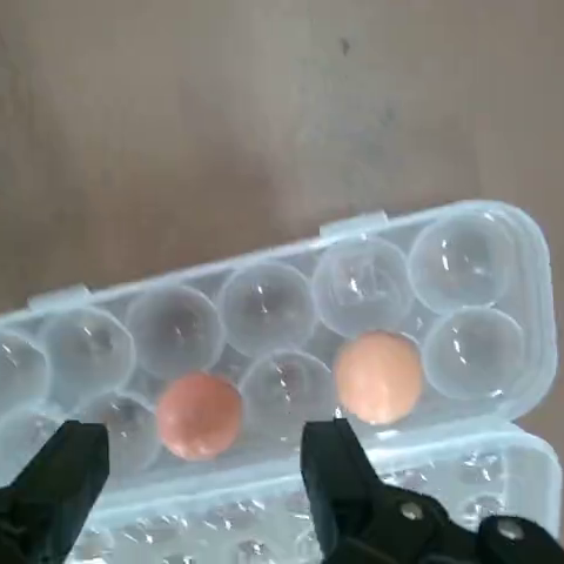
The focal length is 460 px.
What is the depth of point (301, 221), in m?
0.240
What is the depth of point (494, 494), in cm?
26.3
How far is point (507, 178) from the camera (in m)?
0.231
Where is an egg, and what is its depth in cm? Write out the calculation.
Position in the image: (376, 367)
Opposite edges: (378, 331), (378, 423)
Size in pixels = 423 - 331 = 92 px
Actual size ≈ 4.3 cm
Distance from the camera = focal length · actual size / size in pixels = 460 · 4.3 / 92 = 21.5 cm
